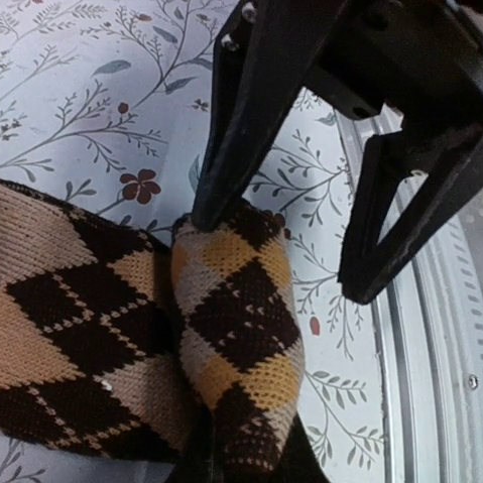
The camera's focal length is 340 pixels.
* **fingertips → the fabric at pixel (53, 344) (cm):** 6
